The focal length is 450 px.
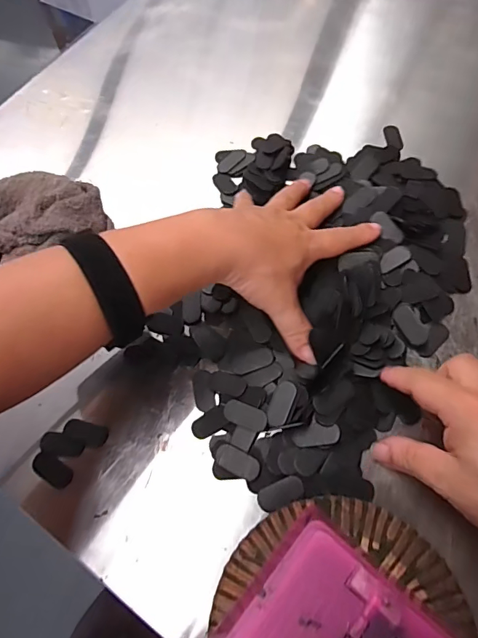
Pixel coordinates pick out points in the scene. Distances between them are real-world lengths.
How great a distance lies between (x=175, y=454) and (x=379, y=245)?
1.014 feet

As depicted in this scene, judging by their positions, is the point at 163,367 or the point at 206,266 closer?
the point at 206,266

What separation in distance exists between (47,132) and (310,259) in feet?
1.158

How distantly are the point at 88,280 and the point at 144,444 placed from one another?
0.149 m

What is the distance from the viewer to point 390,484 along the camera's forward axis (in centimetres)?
31.8

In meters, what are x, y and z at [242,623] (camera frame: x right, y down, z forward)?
(0.002, 0.149, 0.226)

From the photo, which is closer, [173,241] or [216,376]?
[173,241]

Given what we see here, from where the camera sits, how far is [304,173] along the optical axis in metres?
0.430

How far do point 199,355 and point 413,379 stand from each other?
0.534 feet

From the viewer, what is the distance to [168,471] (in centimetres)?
50.5

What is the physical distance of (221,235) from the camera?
29.3cm

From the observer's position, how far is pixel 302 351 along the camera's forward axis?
1.133 feet

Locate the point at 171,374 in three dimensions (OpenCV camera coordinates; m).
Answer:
(-0.054, 0.043, 0.362)

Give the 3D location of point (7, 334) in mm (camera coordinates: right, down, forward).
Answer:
(-115, 7, 226)

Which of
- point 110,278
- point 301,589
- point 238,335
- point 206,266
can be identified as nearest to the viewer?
point 301,589

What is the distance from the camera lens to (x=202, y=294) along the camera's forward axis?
0.388 m

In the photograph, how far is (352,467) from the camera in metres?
0.318

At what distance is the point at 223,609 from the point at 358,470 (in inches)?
4.98

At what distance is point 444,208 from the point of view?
0.410 meters

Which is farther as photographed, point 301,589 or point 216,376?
point 216,376

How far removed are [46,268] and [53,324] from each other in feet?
0.100

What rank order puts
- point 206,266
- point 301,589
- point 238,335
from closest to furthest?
1. point 301,589
2. point 206,266
3. point 238,335

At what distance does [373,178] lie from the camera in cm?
41.6
